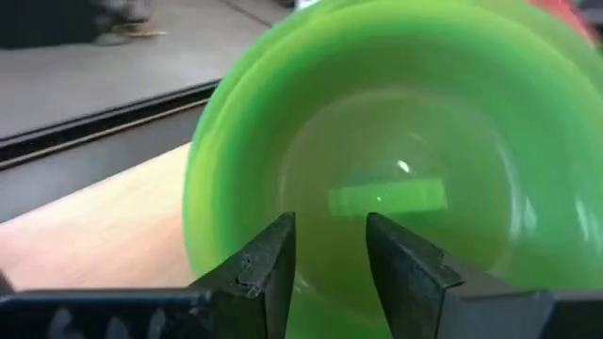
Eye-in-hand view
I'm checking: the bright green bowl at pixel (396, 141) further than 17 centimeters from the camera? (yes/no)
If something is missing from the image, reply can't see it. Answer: no
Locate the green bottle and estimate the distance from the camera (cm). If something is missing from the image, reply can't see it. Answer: can't see it
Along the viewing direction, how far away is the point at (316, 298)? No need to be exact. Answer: 11 centimeters
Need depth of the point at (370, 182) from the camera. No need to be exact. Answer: 12 centimeters
